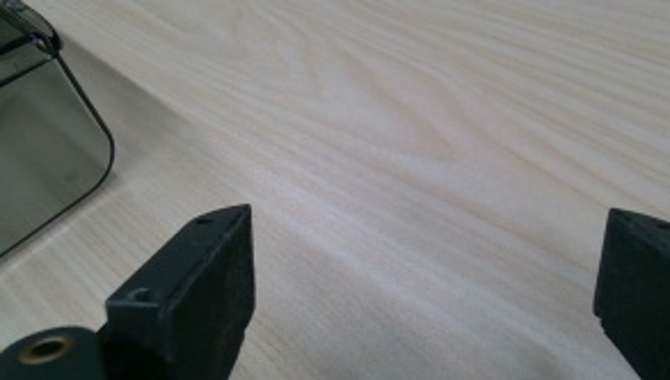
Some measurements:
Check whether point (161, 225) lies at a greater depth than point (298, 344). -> Yes.
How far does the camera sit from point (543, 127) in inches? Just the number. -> 6.3
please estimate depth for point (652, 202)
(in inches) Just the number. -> 5.4
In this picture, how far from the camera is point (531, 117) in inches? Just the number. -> 6.4
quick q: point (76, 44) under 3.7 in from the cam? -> No.
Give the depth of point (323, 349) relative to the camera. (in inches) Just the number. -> 4.9
